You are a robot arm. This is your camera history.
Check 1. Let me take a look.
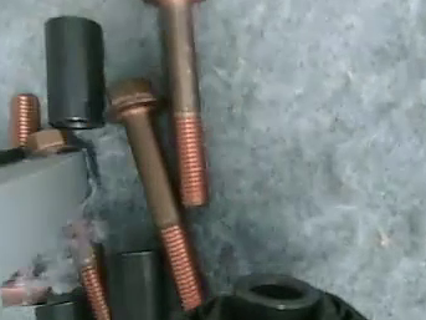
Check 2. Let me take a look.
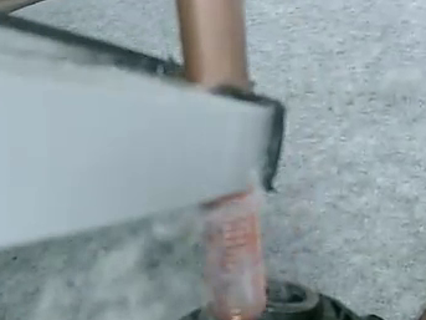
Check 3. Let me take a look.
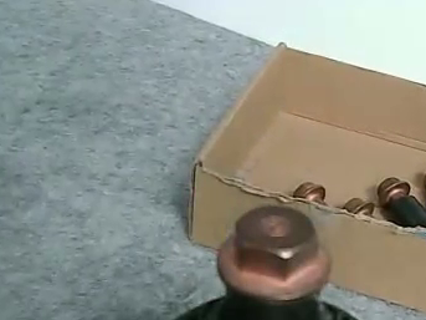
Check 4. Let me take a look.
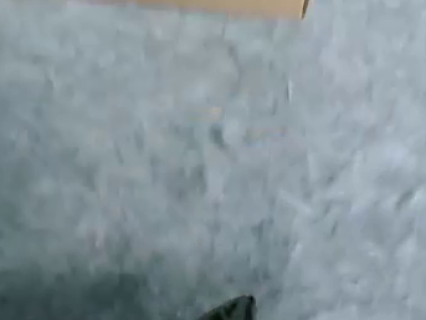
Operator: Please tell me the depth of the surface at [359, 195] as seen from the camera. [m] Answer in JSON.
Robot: {"estimate_m": 0.204}
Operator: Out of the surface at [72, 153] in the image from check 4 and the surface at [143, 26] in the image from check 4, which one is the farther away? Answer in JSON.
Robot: {"estimate": "surface at [143, 26] in the image from check 4"}
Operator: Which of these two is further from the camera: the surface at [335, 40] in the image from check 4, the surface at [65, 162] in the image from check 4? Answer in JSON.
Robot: {"estimate": "surface at [335, 40] in the image from check 4"}
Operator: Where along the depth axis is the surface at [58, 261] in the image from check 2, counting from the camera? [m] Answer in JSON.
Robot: {"estimate_m": 0.309}
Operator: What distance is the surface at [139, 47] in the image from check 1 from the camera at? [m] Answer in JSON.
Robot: {"estimate_m": 0.198}
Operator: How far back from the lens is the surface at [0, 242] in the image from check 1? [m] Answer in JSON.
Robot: {"estimate_m": 0.143}
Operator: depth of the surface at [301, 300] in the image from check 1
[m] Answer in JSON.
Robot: {"estimate_m": 0.119}
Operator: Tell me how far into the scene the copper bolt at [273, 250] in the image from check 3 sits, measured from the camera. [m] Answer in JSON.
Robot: {"estimate_m": 0.094}
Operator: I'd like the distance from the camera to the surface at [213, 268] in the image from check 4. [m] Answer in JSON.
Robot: {"estimate_m": 0.187}
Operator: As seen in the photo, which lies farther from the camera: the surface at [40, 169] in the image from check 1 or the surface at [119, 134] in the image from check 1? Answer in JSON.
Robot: {"estimate": "surface at [119, 134] in the image from check 1"}
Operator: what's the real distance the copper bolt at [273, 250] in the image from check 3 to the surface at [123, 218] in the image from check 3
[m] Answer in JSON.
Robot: {"estimate_m": 0.218}
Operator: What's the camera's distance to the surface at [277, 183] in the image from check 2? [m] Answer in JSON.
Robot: {"estimate_m": 0.322}
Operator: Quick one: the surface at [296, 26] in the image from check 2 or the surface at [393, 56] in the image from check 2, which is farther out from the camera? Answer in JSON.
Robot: {"estimate": "surface at [296, 26] in the image from check 2"}
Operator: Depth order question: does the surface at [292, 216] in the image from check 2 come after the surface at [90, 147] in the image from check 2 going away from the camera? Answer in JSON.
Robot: {"estimate": true}
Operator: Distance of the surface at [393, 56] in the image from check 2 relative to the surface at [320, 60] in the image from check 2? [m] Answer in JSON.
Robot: {"estimate_m": 0.054}
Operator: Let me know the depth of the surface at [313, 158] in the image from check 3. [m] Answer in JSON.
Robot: {"estimate_m": 0.361}
